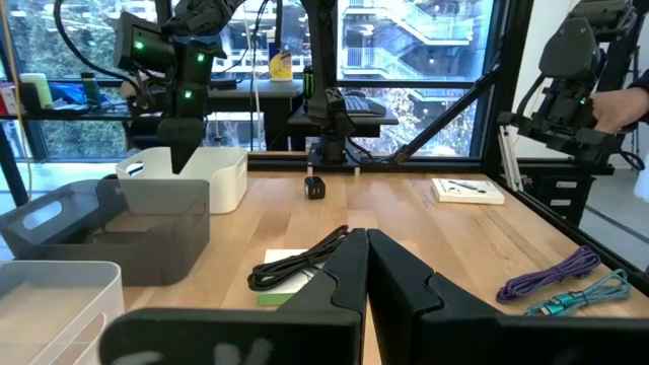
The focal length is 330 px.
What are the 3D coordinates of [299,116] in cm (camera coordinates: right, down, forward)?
(-9.2, -23.1, 108.0)

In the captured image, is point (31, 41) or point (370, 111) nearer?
point (370, 111)

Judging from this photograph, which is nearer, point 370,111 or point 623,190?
point 370,111

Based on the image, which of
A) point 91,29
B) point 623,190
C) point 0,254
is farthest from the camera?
point 623,190

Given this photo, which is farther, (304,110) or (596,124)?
(304,110)

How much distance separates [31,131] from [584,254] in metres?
4.207

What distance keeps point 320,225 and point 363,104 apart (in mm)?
800

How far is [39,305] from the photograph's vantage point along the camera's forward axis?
34.1cm

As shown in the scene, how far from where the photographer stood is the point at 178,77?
487 millimetres

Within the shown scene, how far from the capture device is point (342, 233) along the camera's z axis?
41.4cm

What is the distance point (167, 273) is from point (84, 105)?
7.274 feet

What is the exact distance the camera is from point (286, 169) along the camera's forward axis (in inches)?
30.14

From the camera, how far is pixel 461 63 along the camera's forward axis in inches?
130.95

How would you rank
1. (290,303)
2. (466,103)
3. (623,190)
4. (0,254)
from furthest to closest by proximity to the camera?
(623,190) → (466,103) → (0,254) → (290,303)

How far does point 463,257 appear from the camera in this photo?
433mm

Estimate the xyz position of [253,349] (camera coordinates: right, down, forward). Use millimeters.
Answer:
(-8, 18, 36)

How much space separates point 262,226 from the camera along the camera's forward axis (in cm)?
50.9

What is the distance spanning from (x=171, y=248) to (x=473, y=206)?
489mm

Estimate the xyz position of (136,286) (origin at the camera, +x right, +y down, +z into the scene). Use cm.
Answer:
(-21.7, 11.4, 37.0)

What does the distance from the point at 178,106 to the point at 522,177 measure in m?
0.736

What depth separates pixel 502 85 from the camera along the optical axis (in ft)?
2.242

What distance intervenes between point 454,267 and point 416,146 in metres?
0.393

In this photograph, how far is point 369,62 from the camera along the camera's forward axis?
3.274m
